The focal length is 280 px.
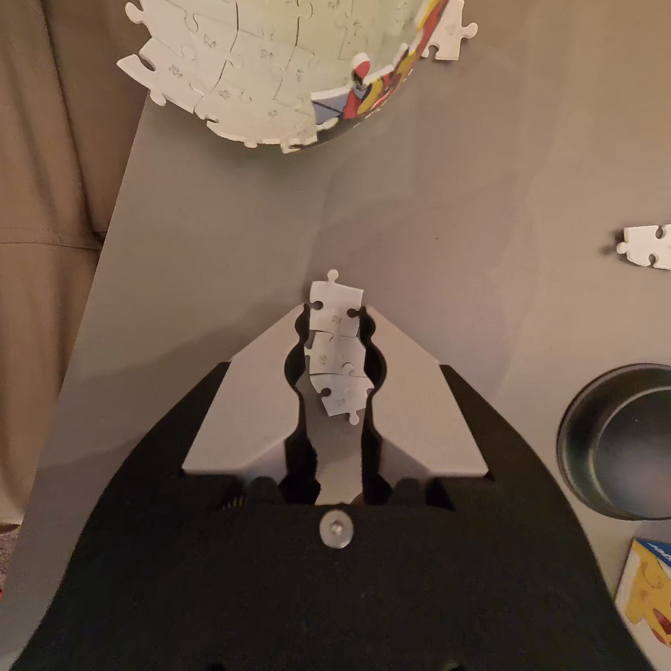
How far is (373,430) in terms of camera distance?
72 millimetres

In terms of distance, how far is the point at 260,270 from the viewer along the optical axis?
6.07 inches

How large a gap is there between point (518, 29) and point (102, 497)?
24.5cm

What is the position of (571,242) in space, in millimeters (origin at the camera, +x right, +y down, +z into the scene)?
(126, -50, 150)

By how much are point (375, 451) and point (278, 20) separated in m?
0.18

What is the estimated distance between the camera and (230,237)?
0.15 metres

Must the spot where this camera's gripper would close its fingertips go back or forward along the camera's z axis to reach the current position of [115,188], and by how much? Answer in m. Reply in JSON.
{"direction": "forward", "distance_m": 0.052}

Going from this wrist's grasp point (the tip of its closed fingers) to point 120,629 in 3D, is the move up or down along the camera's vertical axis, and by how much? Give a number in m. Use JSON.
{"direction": "down", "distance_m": 0.055}

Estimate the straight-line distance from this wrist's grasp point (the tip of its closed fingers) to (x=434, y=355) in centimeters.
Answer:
6.1

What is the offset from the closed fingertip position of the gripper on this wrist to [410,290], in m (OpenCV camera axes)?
(0.040, -0.010, 0.002)

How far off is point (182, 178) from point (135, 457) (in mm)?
144

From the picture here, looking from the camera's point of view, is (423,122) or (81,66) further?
(81,66)

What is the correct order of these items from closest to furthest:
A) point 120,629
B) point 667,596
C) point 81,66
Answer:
point 120,629 → point 667,596 → point 81,66

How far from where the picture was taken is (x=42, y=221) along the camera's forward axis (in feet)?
0.57

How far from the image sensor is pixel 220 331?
15.8cm

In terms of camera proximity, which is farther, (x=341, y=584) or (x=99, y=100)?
(x=99, y=100)

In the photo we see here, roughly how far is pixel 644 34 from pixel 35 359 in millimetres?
383

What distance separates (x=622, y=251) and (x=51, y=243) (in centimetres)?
32.9

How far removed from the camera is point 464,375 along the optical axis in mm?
158

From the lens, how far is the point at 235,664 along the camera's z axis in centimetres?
3.6

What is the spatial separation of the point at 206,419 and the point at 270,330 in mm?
44

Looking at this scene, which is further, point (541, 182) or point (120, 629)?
point (541, 182)

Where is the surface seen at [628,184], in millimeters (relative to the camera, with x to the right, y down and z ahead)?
(153, -79, 147)

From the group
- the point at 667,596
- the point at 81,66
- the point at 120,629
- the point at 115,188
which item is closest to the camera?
the point at 120,629

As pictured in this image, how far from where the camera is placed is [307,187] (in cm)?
14.9

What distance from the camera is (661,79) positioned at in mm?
141

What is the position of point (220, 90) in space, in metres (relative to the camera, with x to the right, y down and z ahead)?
(-0.052, -0.111, 0.128)
